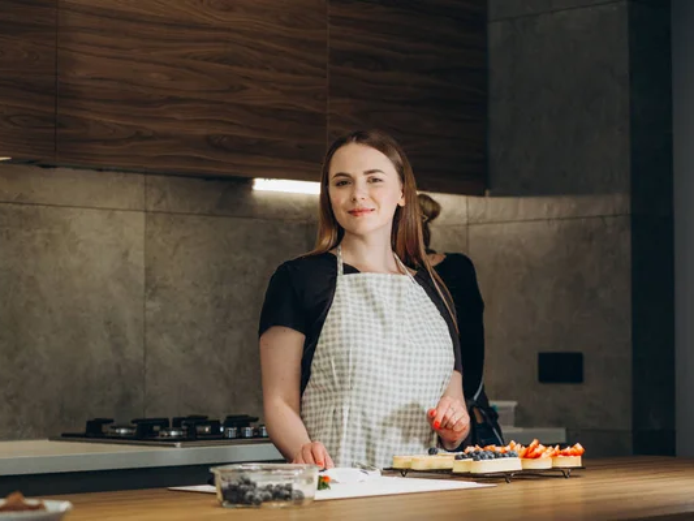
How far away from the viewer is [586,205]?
4.34 m

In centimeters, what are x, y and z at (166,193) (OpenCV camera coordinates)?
(-53, -20, 412)

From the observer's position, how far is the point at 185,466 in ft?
11.4

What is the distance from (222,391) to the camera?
4242 mm

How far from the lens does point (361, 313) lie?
8.11ft

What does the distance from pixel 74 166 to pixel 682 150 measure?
1.88 metres

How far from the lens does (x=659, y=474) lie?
2493 mm

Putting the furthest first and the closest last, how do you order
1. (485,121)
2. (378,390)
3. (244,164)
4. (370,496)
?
(485,121)
(244,164)
(378,390)
(370,496)

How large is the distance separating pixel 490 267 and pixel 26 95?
1.72 meters

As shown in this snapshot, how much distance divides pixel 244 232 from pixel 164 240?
0.29m

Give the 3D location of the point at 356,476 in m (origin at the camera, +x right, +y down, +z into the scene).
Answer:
(0.01, 0.33, 2.17)

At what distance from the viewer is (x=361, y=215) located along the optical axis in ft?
8.02

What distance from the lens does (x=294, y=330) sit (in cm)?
241

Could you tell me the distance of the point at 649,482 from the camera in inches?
91.9

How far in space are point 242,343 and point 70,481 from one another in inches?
43.5

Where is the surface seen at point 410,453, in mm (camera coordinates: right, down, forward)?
(112, 339, 2466)

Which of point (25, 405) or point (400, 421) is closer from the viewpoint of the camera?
point (400, 421)

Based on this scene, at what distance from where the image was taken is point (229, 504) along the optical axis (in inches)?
72.9

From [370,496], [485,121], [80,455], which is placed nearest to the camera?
[370,496]

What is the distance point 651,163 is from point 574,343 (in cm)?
60

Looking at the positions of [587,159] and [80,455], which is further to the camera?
[587,159]

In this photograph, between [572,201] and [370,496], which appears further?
[572,201]

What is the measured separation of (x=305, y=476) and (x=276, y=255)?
2.58m
